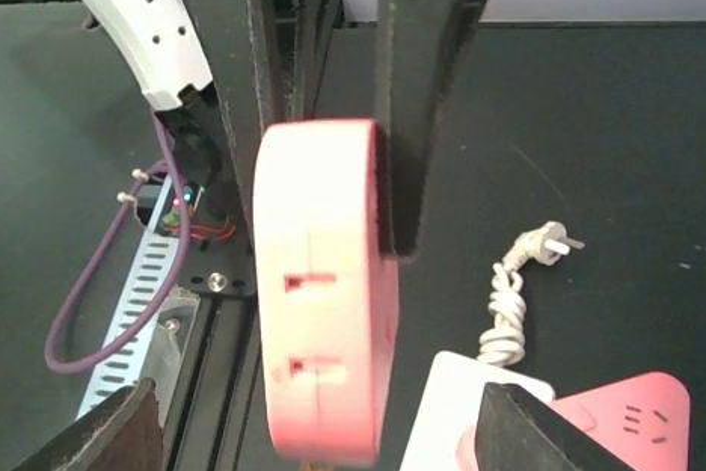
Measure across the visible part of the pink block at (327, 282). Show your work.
Physical size ~ 5.3 cm
Edge pixels: (315, 121), (341, 464)
Size in the image = sqrt((341 - 315)**2 + (464 - 121)**2) = 344 px
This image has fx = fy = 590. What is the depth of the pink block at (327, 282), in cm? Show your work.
Depth = focal length * physical size / size in the image = 590 * 5.3 / 344 = 9.1 cm
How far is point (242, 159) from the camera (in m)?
0.106
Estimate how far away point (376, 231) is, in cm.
9.6
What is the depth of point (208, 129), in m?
0.404
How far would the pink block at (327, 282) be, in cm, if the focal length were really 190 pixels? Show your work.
Depth = focal length * physical size / size in the image = 190 * 5.3 / 344 = 2.9 cm
